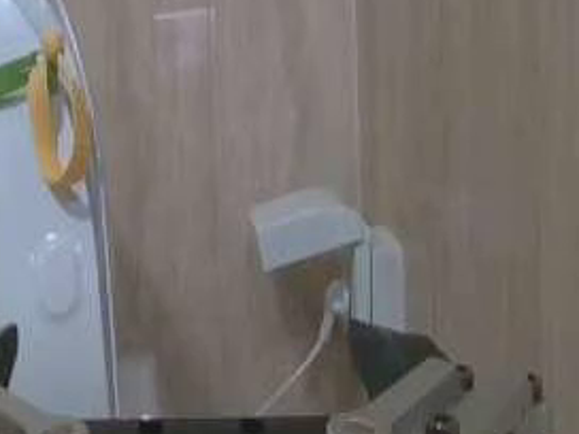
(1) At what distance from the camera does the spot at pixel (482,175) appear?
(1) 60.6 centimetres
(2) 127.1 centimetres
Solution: 1
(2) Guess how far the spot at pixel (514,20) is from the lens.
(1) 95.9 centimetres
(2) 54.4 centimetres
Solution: 2
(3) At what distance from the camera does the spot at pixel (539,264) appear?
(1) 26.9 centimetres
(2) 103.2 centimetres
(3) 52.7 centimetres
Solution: 3
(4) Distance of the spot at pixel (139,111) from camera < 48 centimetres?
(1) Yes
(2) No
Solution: 2
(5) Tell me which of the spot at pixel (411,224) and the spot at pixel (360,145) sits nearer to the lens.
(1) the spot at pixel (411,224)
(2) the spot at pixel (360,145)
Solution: 1
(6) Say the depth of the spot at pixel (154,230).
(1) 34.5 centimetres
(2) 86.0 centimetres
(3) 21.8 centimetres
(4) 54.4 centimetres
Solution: 2
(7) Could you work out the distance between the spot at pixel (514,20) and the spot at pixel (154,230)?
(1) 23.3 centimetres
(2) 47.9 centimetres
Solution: 2
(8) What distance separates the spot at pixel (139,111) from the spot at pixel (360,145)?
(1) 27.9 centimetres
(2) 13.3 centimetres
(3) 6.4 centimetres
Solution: 1
